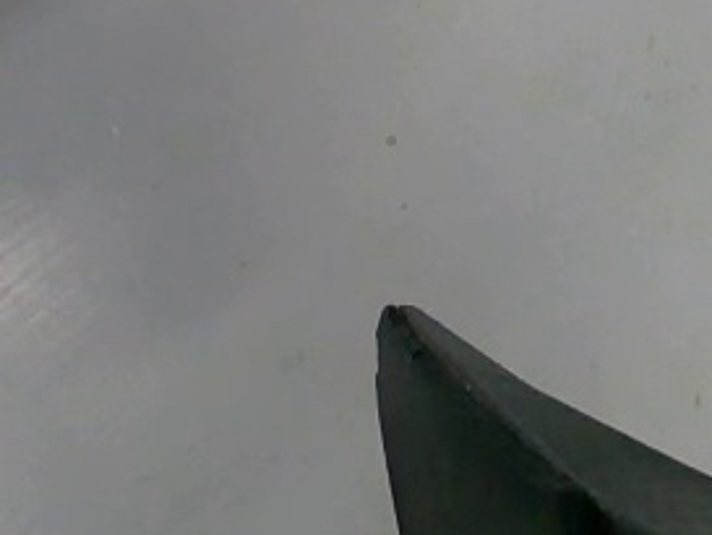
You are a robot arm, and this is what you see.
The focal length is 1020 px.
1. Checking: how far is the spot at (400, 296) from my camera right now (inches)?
Approximately 13.7 inches
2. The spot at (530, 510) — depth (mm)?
Approximately 89 millimetres
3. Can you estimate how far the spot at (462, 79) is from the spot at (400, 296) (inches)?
Approximately 2.9 inches
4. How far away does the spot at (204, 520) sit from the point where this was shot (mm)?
Approximately 337 millimetres
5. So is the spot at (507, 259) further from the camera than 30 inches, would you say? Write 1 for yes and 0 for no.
0
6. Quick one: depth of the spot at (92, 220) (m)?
Approximately 0.289 metres
